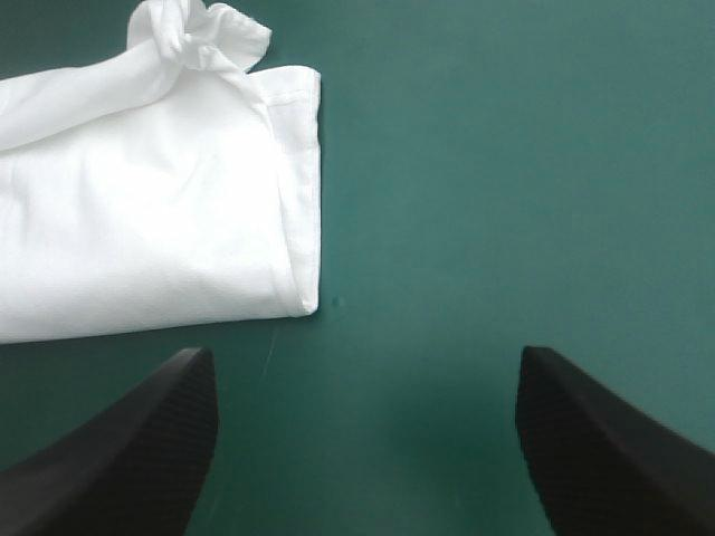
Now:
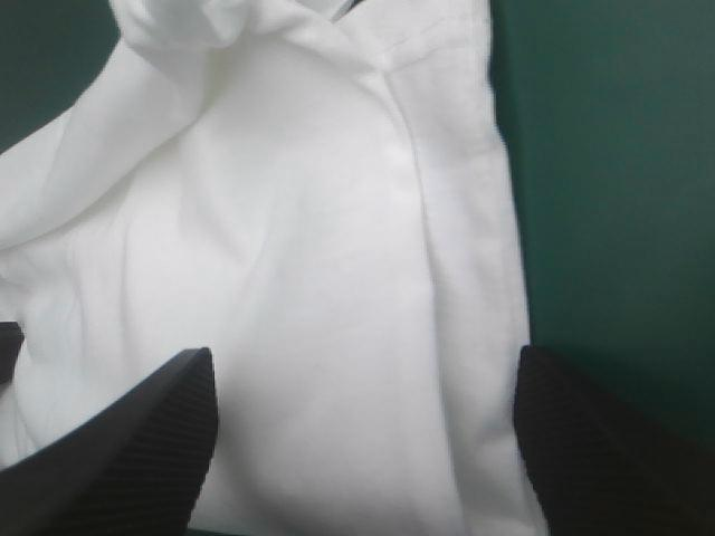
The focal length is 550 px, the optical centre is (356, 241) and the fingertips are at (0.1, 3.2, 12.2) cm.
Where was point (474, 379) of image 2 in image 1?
[294, 244]
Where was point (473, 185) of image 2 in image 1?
[302, 162]
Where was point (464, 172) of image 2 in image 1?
[299, 156]
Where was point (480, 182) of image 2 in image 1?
[306, 160]
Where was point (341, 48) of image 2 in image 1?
[249, 88]
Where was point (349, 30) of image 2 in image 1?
[252, 81]
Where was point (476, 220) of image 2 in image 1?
[302, 177]
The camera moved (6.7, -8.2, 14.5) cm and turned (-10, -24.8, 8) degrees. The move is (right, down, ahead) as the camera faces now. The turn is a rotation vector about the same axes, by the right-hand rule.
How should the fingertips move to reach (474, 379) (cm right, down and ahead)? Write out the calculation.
Match in image 1: (294, 244)
Lens distortion: small
Without the rotation = (294, 244) rotated by (10, 24.8, -8) degrees = (533, 135)
Disparity in y = 135 - 379 = -244 px
Pixels from centre = 135 - 241 = -106 px
Depth = (focal length × move down - pixels from centre × move ahead) / disparity = (550 × (-8.2) - (-106) × 14.5) / (-244) = (-4510 - (-1537)) / (-244) = -2973 / (-244) = 12.2 cm
Right of the camera = (x - centre x) × depth / focal length = (474 - 356) × 12.2 / 550 = 2.6 cm
Down from the camera = (y - centre y) × depth / focal length = (379 - 241) × 12.2 / 550 = 3.1 cm
From the fingertips = (right, down, depth) - fingertips = (2.6, 3.1, 12.2) - (0.1, 3.2, 12.2) = (2.5, -0.1, 0.0) cm
Would closing now pinch that exact spot? maybe
